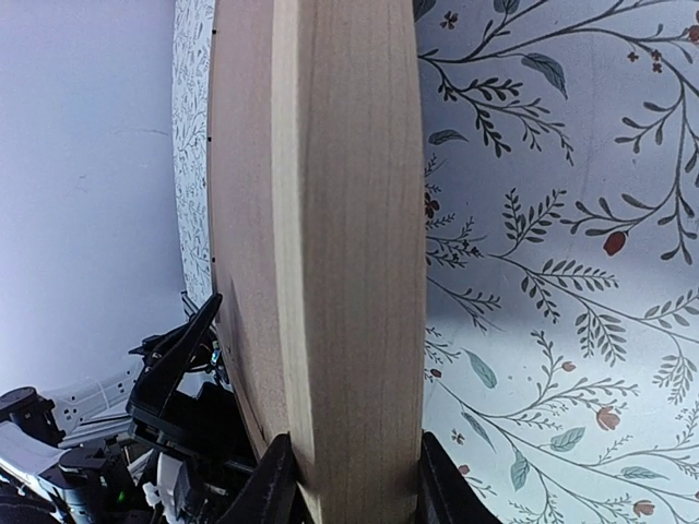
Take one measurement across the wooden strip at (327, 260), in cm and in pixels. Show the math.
True span ≈ 2.8 cm
Edges: (276, 262), (423, 259)
Span in the image = √((423 − 276)² + (262 − 259)²) = 147 px
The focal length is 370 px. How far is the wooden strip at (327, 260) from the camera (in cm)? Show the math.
Depth = focal length × true span / span in the image = 370 × 2.8 / 147 = 7.0 cm
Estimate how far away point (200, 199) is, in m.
0.551
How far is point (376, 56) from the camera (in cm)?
6.3
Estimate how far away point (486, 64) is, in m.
0.152
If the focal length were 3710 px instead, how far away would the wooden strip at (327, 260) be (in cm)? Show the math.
Depth = focal length × true span / span in the image = 3710 × 2.8 / 147 = 70.7 cm
